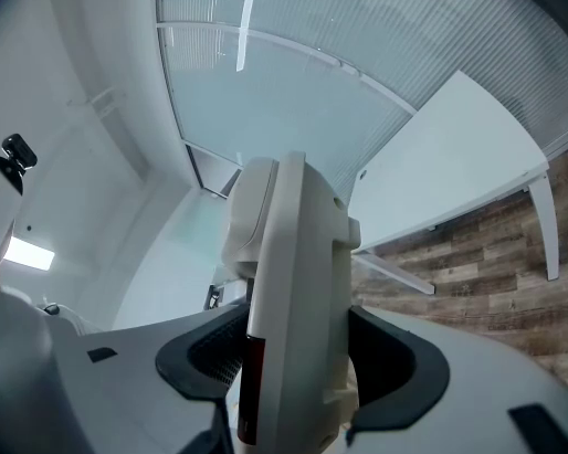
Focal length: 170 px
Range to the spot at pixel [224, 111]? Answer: Approx. 99.1 cm.
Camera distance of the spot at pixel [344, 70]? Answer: Approx. 54.0 cm.
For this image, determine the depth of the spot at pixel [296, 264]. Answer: Approx. 8.2 cm.
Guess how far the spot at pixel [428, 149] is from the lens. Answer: Approx. 39.0 cm.
